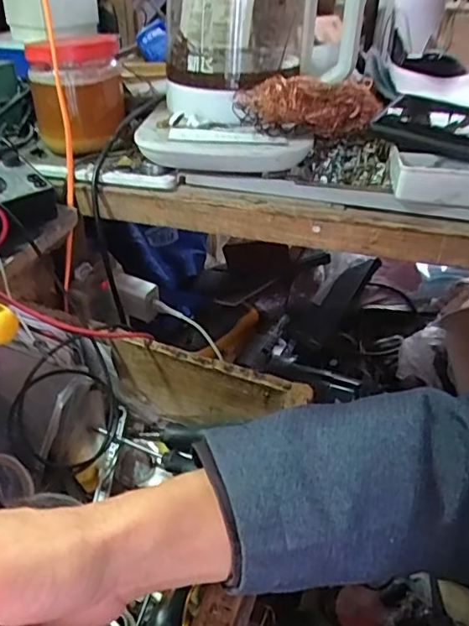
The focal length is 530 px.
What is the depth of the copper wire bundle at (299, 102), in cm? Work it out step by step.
Endpoints: (233, 99), (383, 108)
Actual size: about 13.7 cm
Size in the image = sqrt((383 - 233)^2 + (108 - 99)^2) = 150 px
Depth = focal length * actual size / size in the image = 530 * 13.7 / 150 = 48.4 cm
